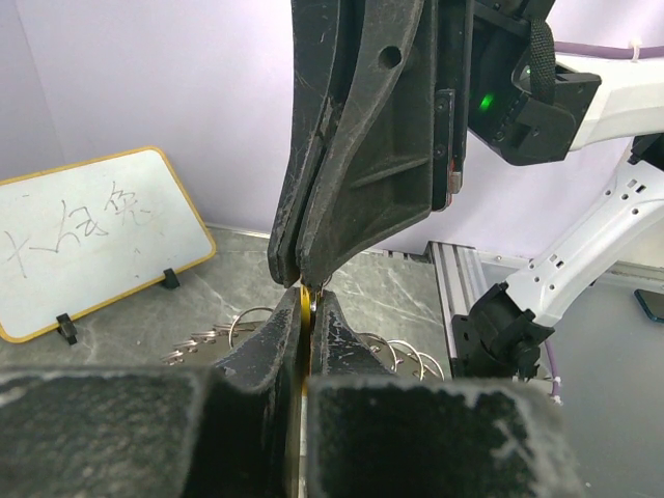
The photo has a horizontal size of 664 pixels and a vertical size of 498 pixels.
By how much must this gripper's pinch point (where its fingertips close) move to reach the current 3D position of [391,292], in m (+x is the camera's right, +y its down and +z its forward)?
(0.101, 0.049, 0.536)

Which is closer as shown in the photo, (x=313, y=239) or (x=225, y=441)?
(x=225, y=441)

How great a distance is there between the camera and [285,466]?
0.067 metres

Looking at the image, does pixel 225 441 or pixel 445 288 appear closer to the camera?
pixel 225 441

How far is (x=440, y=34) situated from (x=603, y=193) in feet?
1.207

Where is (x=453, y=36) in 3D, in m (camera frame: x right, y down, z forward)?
(0.048, -0.085, 0.159)

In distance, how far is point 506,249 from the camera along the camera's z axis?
0.804m

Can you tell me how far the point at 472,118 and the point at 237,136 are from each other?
51.5 centimetres

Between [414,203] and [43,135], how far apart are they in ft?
2.531

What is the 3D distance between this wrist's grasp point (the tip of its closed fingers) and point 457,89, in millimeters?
100

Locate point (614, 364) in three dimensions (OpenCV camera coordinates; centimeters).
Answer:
(44.1, 17.6, 62.4)

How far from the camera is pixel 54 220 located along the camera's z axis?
0.558 m

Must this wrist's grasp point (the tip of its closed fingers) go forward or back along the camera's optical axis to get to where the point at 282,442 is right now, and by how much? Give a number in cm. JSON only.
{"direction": "back", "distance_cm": 9.0}

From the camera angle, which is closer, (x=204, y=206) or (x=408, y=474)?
(x=408, y=474)

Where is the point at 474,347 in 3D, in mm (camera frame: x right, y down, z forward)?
(209, 139, 588)

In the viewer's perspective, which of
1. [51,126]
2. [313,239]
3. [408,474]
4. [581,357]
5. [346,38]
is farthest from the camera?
[51,126]

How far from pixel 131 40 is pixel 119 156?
0.174 m

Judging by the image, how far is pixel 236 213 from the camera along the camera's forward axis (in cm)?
79.9

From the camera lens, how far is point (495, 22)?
21.3 centimetres

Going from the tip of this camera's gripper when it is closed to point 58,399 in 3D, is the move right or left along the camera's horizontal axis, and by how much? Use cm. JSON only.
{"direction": "left", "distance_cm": 2.4}

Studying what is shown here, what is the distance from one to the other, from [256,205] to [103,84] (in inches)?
12.65

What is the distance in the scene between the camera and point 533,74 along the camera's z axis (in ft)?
0.785

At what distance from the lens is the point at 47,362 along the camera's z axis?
19.87 inches

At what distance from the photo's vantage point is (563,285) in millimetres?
444

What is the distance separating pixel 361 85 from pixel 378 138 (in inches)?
0.92

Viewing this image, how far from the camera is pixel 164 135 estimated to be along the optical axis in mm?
705

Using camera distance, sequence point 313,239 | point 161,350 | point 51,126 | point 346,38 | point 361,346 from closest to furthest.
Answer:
point 361,346
point 313,239
point 346,38
point 161,350
point 51,126
